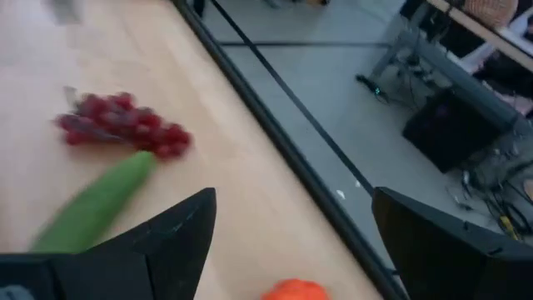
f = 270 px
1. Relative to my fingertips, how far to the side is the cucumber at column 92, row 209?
left by 0.162 metres
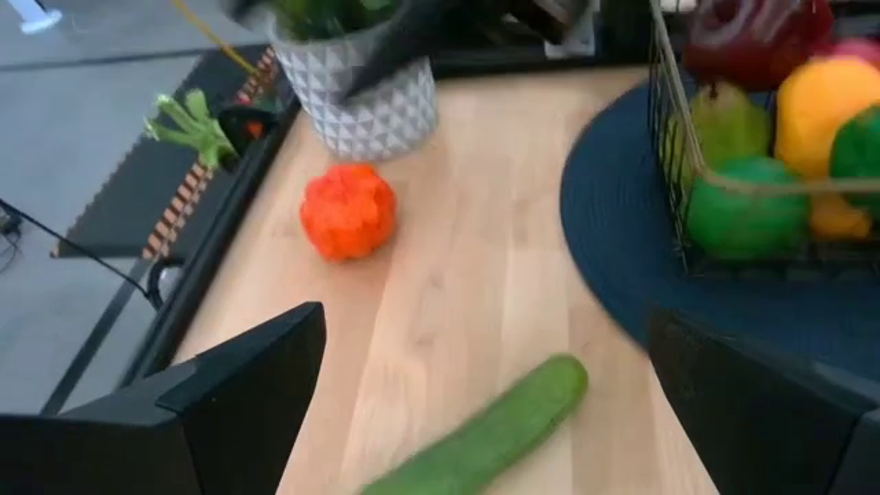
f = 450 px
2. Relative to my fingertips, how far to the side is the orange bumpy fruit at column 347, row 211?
left by 0.084 metres
